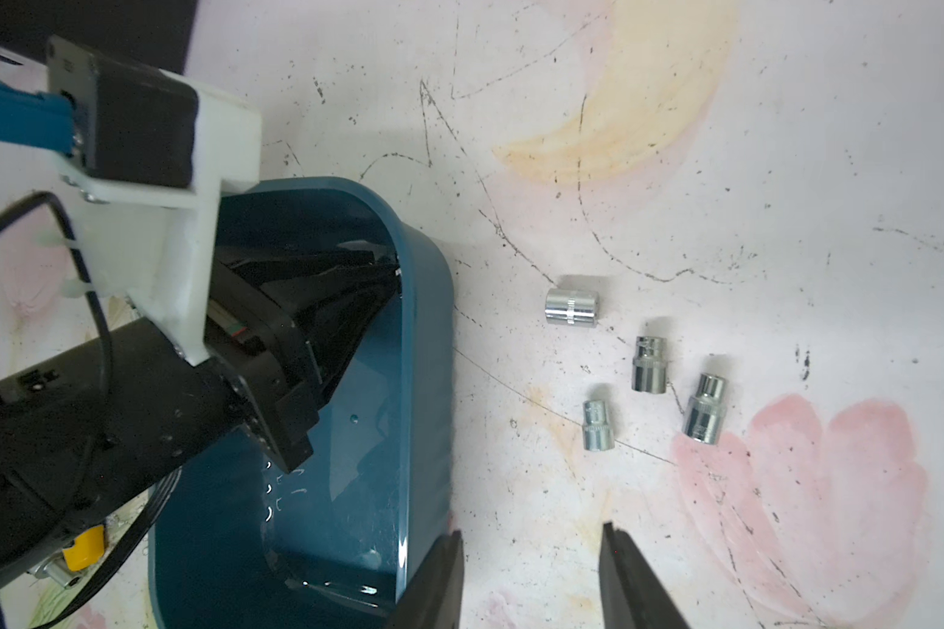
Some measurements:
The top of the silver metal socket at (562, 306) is 0.7 inches above the table.
